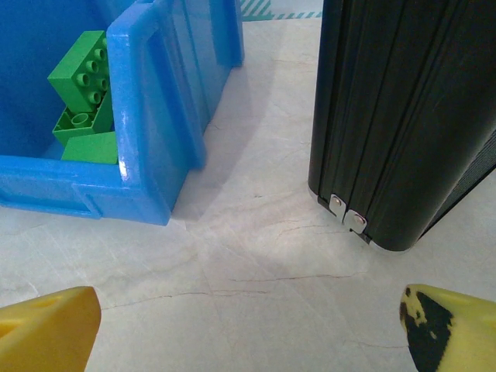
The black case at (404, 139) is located 0.07 meters from the end effector's fingertips.
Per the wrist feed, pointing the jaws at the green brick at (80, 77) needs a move up.
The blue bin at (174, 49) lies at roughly 0.15 meters from the camera.
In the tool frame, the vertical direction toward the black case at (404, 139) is up.
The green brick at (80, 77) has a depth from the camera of 0.22 meters.
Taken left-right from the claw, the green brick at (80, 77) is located 0.12 meters left.
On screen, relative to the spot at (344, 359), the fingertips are higher.
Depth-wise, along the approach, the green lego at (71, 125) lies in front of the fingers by 0.17 meters.
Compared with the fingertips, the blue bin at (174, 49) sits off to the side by 0.04 meters left.
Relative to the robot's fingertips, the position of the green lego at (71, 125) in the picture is higher.
